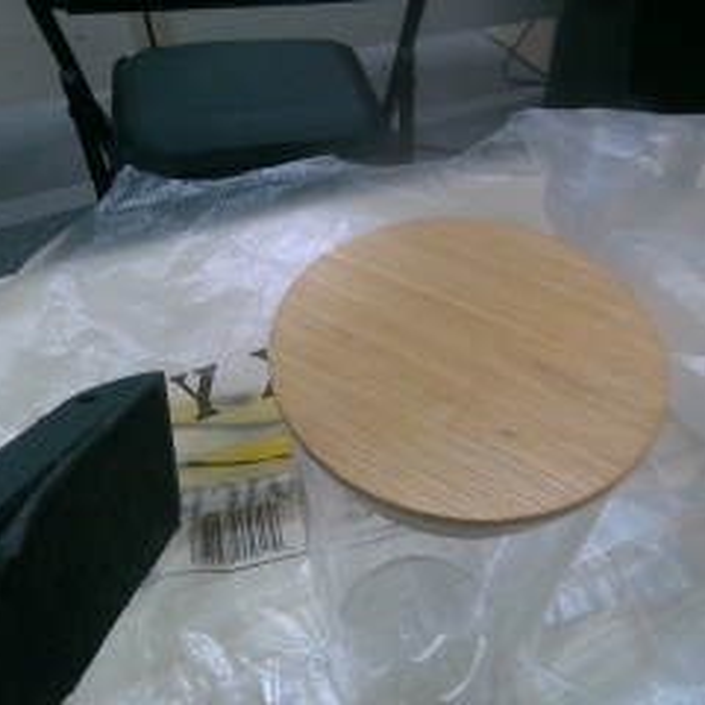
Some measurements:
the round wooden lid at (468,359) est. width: 6.6 cm
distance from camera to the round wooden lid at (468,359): 10.7 cm
